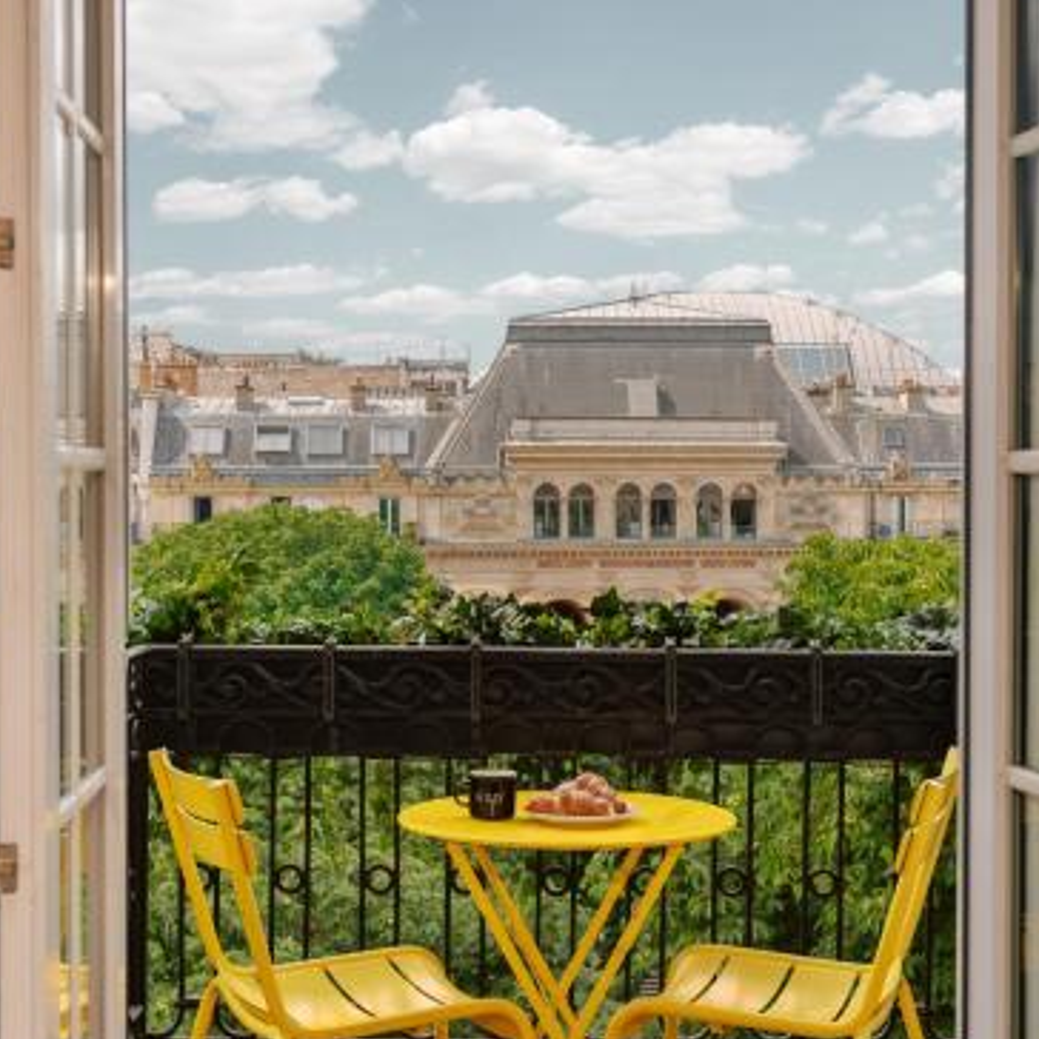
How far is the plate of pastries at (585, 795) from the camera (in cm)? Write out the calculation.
Edge pixels: (521, 809), (634, 809)
Real span: about 24.1 cm
Span in the image = 634 - 521 = 113 px
Focal length: about 1740 px
Distance = focal length * real span / span in the image = 1740 * 24.1 / 113 = 371.1 cm
